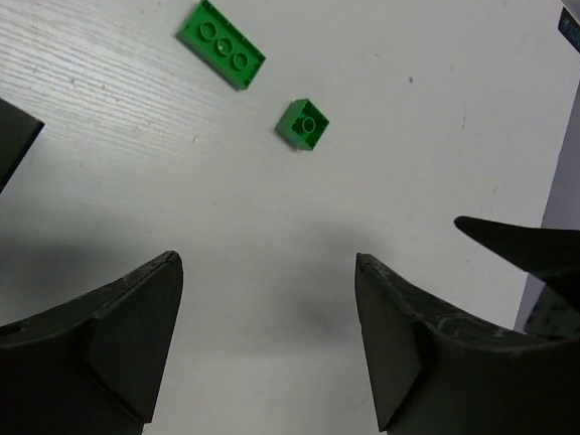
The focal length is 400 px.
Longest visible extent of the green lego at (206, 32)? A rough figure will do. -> It measures roughly 6 cm.
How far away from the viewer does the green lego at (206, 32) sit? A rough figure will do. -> 29 cm.
